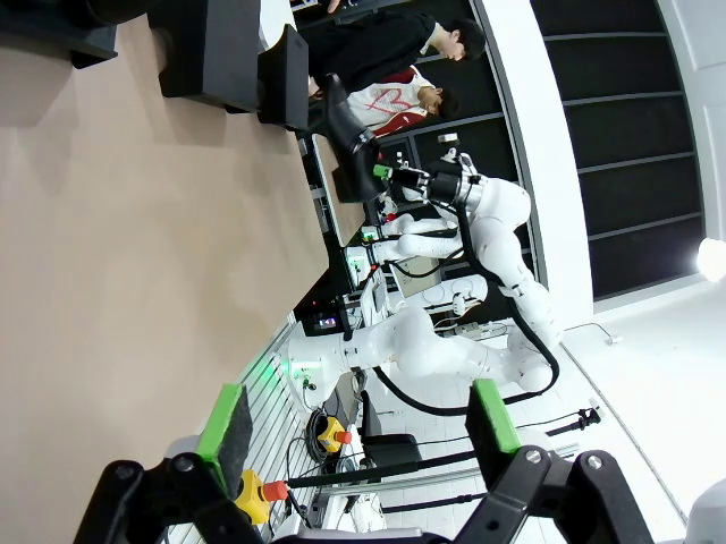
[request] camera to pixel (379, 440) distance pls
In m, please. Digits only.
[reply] 2.43
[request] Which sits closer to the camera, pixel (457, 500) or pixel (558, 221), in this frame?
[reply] pixel (457, 500)
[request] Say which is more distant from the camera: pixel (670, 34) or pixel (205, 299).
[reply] pixel (670, 34)
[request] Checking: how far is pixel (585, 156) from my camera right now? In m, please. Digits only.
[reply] 3.94
